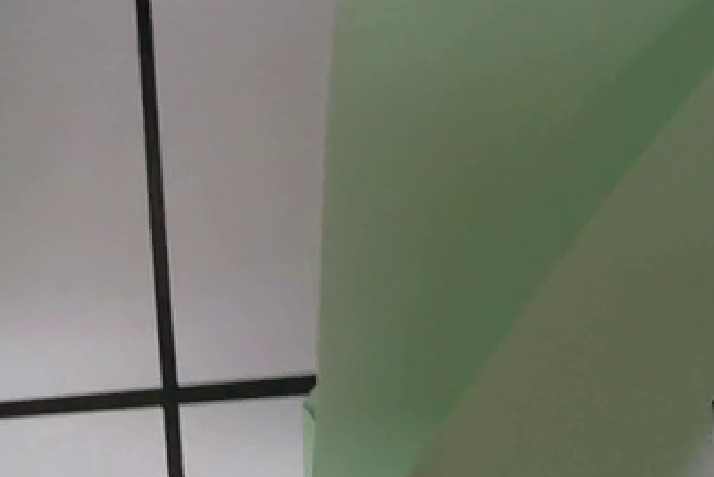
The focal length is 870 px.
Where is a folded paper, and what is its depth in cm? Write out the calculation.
Pixel: (545, 423)
Opposite edges: (321, 225), (710, 404)
Size in pixels = sqrt((710 - 321)^2 + (404 - 225)^2) = 428 px
Physical size ≈ 7.1 cm
Distance = focal length * physical size / size in pixels = 870 * 7.1 / 428 = 14.4 cm
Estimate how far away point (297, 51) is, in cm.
16.1
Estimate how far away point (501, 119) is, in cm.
14.5
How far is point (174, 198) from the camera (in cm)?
17.3
